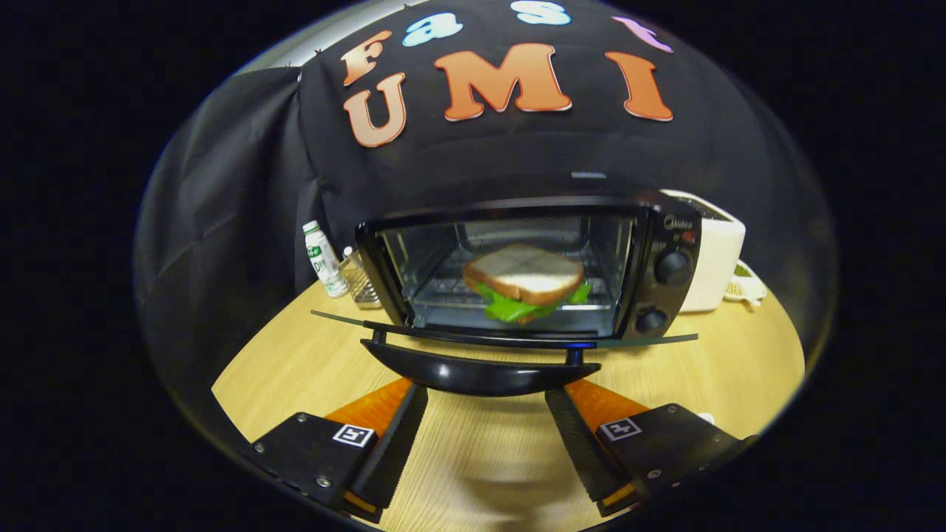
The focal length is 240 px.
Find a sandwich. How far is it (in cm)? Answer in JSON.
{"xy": [523, 278], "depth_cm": 22.8}
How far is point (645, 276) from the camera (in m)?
0.169
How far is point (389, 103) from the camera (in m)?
0.528
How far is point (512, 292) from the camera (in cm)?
21.7
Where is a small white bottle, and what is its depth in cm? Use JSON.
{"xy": [320, 252], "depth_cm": 40.3}
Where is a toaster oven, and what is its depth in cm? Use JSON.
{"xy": [625, 233], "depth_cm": 17.9}
